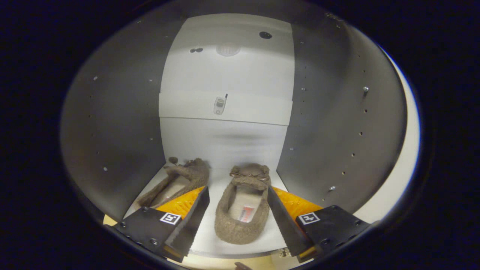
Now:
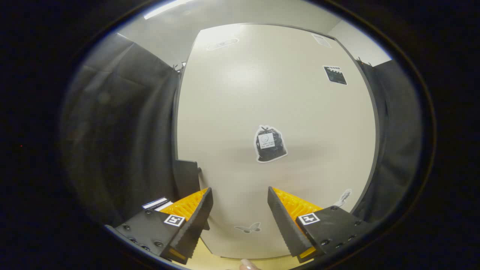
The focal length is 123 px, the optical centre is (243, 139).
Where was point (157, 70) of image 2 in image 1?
out of view
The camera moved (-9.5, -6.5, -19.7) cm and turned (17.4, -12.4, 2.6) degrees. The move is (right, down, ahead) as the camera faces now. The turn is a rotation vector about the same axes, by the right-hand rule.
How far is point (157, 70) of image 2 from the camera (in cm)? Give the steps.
In image 1: out of view, so can't triangulate
Estimated depth ≈ 57.3 cm
